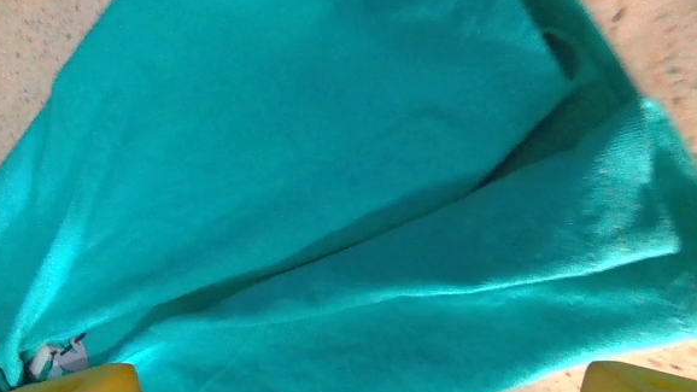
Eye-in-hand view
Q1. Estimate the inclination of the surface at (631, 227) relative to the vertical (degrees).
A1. 67

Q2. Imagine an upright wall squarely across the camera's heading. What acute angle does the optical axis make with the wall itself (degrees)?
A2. 32

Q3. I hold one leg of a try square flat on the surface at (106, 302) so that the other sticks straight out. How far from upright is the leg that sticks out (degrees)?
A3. 12

